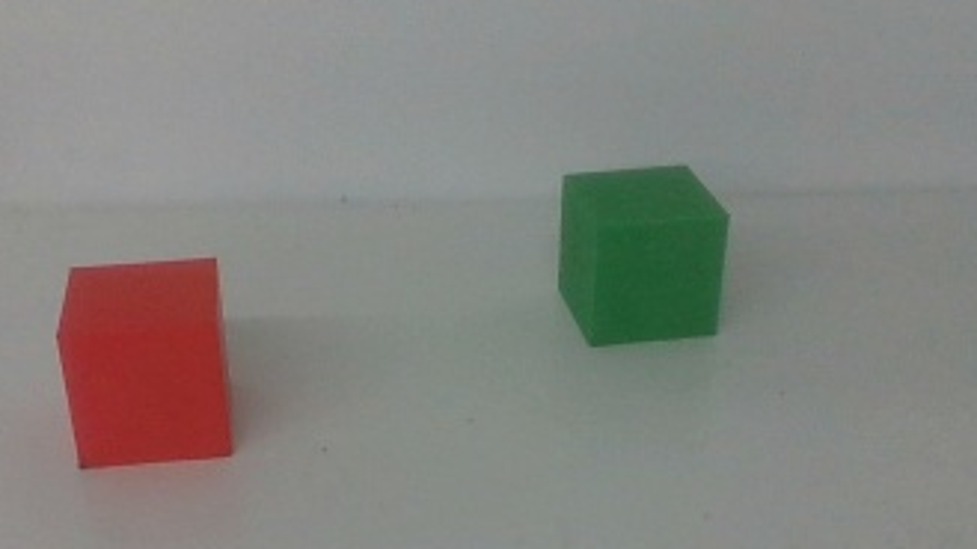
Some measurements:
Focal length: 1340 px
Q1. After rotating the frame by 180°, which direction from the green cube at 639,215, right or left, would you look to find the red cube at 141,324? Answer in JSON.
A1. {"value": "right"}

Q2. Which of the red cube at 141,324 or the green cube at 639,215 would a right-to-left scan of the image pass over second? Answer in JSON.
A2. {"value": "the red cube"}

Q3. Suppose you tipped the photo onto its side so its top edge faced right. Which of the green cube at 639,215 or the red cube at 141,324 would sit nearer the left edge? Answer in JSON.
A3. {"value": "the red cube"}

